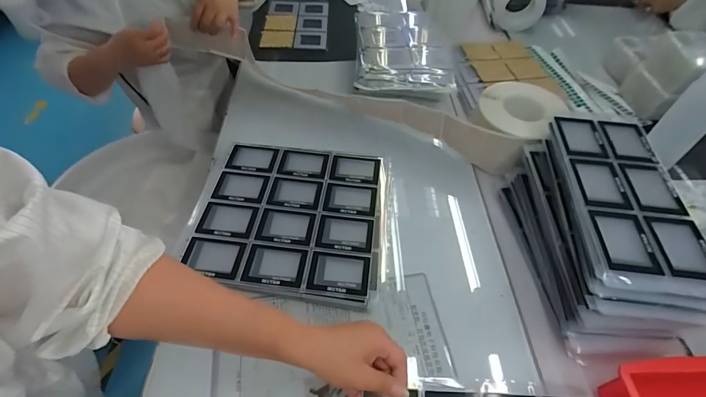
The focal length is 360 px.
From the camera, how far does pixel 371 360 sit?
14.97 inches

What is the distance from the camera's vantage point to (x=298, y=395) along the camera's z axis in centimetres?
44.0

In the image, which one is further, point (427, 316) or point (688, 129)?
point (688, 129)

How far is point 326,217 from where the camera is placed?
22.36 inches

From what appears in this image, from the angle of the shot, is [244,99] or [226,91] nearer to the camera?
[244,99]

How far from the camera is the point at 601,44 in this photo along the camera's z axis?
1183 millimetres

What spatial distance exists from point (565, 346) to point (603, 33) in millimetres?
1105

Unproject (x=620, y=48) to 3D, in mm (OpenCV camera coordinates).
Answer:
(608, -341, 817)

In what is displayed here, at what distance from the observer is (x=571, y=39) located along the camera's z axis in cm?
114.2

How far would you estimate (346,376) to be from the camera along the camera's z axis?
0.362 meters

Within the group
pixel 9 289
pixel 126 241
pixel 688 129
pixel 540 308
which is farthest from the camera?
pixel 688 129

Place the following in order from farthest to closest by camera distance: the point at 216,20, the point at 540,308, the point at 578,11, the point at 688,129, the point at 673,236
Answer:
the point at 578,11
the point at 216,20
the point at 688,129
the point at 540,308
the point at 673,236

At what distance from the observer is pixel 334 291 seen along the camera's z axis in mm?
495

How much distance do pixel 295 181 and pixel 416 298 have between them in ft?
0.907

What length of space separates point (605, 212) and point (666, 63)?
1.582ft

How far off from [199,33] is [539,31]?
95.6cm

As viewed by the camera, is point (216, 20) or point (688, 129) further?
point (216, 20)

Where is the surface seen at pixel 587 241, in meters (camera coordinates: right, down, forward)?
(0.291, 0.053, 0.444)

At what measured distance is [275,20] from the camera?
97.9 cm

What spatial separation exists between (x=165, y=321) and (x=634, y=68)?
981 millimetres

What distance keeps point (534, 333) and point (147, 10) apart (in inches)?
42.01

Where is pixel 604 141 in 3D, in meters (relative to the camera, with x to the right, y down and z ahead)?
(0.374, -0.084, 0.533)

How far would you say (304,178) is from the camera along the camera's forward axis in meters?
0.615
